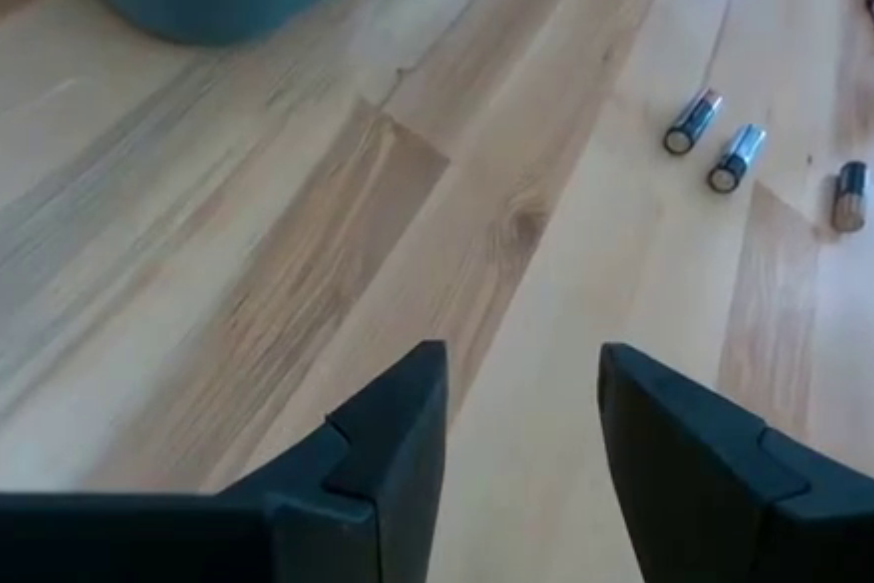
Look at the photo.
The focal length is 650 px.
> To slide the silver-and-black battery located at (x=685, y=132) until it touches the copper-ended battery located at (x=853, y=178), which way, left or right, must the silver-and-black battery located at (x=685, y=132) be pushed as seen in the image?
Right.
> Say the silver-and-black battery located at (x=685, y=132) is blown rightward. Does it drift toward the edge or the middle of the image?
The edge.
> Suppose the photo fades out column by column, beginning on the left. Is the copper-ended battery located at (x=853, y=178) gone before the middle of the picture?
No.
